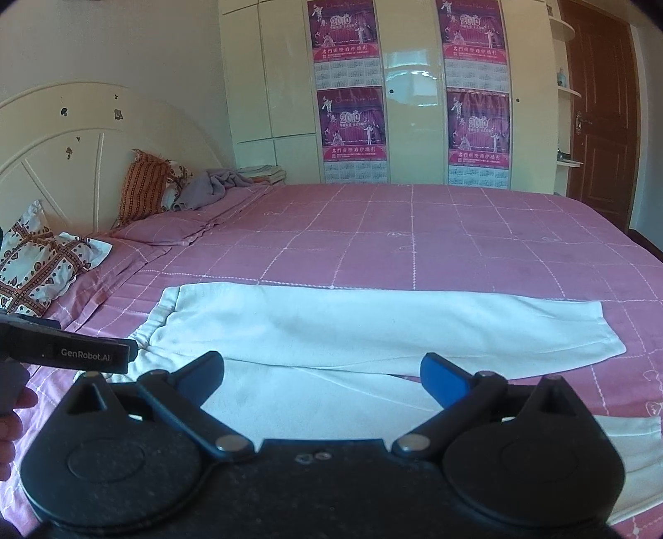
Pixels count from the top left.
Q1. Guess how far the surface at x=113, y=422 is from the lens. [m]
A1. 0.05

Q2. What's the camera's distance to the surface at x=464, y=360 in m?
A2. 0.37

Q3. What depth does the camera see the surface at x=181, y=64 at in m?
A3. 1.20

